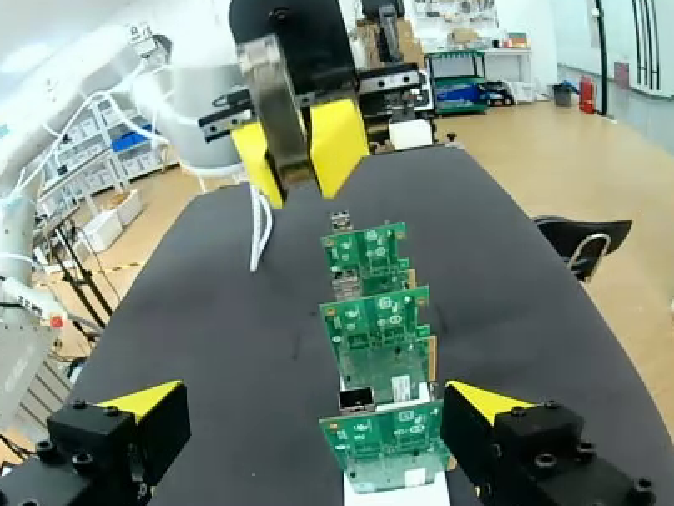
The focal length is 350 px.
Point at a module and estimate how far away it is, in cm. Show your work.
Pixel: (381, 349)
Opposite edges: (336, 358), (431, 340)
Size in pixels = sqrt((431 - 336)**2 + (358 - 340)**2) = 97 px
Physical size ~ 6.5 cm
Depth = focal length * physical size / size in pixels = 350 * 6.5 / 97 = 23.5 cm
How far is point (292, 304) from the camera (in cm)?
44.2
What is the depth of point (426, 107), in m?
3.001
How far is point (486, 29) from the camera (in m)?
3.019
